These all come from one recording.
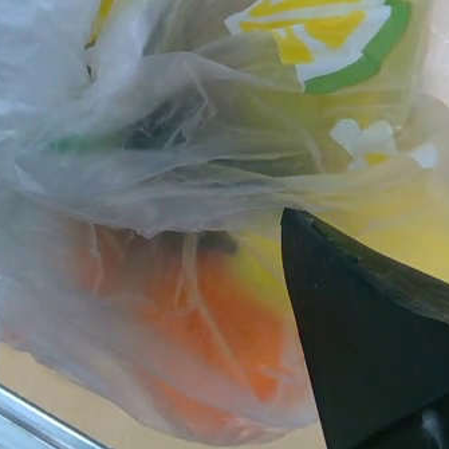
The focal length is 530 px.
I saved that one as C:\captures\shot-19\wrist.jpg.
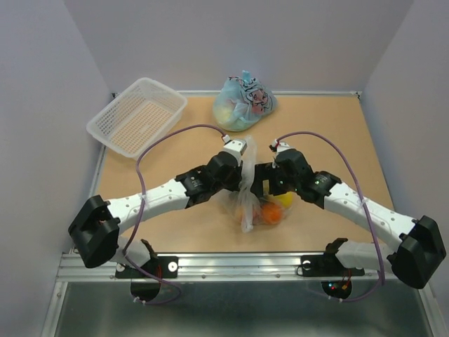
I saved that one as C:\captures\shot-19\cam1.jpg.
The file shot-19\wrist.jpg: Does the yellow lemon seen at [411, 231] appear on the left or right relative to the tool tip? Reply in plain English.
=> Right, no doubt.
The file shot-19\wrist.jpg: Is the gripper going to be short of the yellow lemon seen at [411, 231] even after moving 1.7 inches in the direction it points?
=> no
